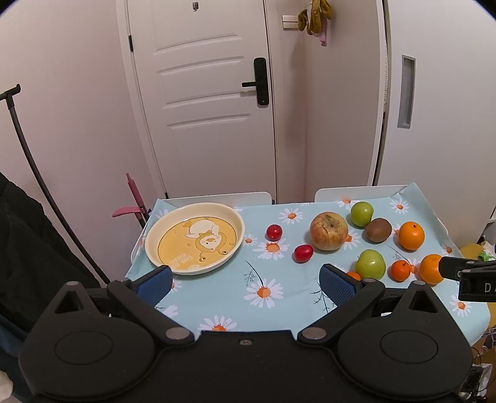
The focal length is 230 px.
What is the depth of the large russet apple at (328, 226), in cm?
42.0
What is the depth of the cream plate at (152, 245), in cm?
45.1
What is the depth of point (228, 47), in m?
1.01
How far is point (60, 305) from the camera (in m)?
0.07
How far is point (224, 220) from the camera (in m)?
0.51
